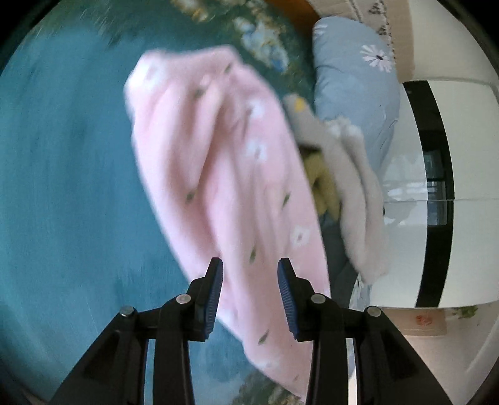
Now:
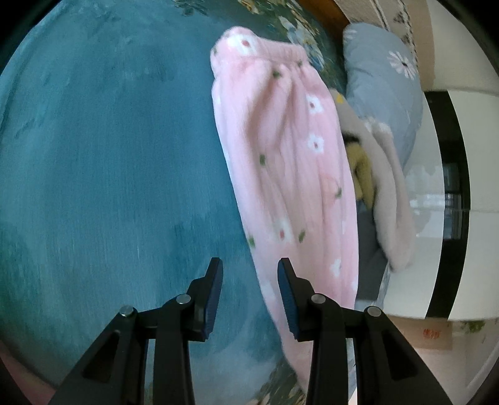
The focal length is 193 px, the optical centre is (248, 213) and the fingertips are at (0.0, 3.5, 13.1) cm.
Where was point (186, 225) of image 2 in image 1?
[125, 279]
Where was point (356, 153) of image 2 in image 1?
[317, 166]
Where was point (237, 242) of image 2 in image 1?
[178, 285]
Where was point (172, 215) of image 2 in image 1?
[111, 272]
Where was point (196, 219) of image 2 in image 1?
[132, 270]
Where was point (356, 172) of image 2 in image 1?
[317, 184]
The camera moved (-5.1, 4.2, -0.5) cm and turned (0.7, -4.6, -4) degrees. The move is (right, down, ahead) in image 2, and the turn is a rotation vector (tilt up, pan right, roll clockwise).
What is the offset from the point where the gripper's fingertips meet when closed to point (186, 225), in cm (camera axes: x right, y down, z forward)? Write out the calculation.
Match in image 1: (125, 279)
Lens distortion: too large to triangulate
Depth ≈ 14.7 cm
Right of the camera ≈ -4.9 cm
Down from the camera ≈ 0.9 cm
Offset = (right, down, depth) - fingertips = (-4.9, 0.9, 14.7) - (0.0, 3.5, 13.1) = (-4.9, -2.6, 1.6) cm
Between the fingers? no
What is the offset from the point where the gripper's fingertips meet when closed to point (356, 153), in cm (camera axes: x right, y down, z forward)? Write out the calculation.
Match in image 1: (317, 166)
Lens distortion: too large to triangulate
Depth ≈ 27.4 cm
Right of the camera ≈ 18.1 cm
Down from the camera ≈ -10.1 cm
Offset = (right, down, depth) - fingertips = (18.1, -10.1, 27.4) - (0.0, 3.5, 13.1) = (18.1, -13.6, 14.3) cm
Between the fingers? no
